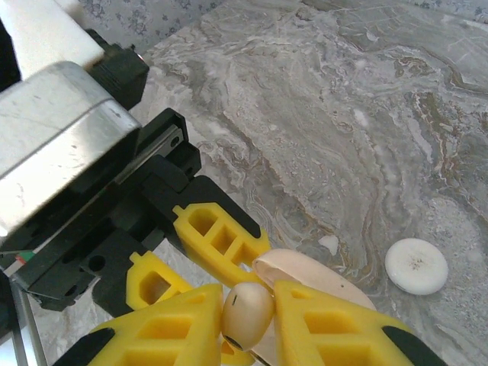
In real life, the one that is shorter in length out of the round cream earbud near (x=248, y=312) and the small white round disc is the round cream earbud.
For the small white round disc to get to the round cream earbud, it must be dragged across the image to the left.
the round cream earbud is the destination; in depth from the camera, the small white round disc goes closer
